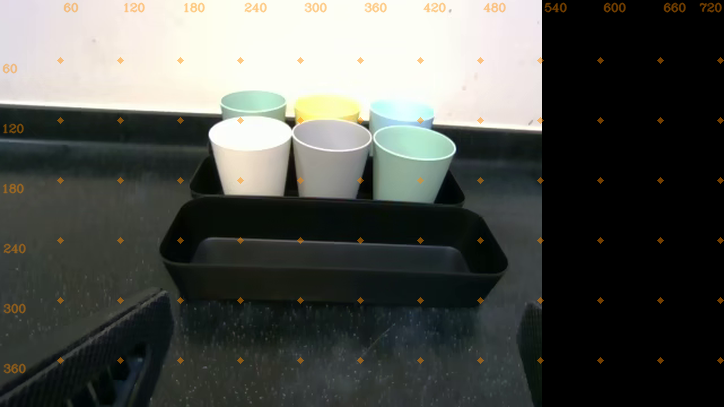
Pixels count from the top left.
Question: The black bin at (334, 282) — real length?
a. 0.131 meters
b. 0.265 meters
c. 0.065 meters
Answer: b

